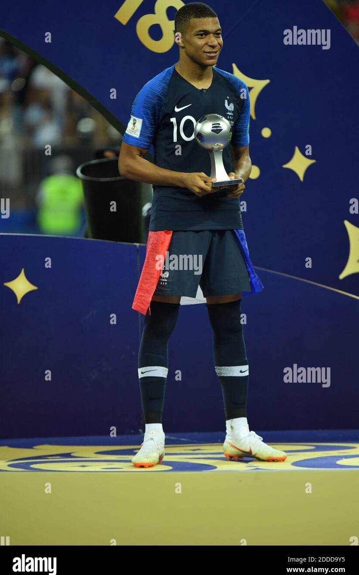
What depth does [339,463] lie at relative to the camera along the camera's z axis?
5888 millimetres

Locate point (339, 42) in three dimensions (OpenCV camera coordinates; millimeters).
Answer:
(751, -1152, 7931)

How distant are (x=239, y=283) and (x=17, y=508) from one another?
52.1 inches

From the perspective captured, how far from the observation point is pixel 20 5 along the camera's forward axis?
7633 millimetres

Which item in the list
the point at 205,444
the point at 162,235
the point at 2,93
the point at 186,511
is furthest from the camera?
the point at 2,93

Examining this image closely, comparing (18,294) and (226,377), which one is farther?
(18,294)

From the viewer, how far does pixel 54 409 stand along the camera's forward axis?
780 centimetres

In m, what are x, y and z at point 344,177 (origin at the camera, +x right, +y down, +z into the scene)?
(0.78, -0.52, 7.97)

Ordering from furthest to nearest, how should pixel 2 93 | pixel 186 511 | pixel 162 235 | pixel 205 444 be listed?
pixel 2 93
pixel 205 444
pixel 162 235
pixel 186 511

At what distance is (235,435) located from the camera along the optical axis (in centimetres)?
623

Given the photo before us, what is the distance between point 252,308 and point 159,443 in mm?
1995

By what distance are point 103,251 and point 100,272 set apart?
10cm

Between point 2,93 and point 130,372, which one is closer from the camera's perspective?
point 130,372

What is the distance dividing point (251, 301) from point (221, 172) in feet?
6.52

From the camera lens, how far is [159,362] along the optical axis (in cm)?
615

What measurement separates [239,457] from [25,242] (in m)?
1.92

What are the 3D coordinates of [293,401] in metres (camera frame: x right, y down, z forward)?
(0.54, 0.54, 7.96)

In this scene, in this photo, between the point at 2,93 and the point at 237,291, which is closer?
the point at 237,291

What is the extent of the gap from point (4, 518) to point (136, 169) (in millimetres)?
1483

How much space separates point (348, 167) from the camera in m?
7.98

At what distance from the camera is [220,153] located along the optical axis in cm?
605

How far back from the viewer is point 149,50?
7.76 m

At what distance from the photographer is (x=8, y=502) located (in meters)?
5.35
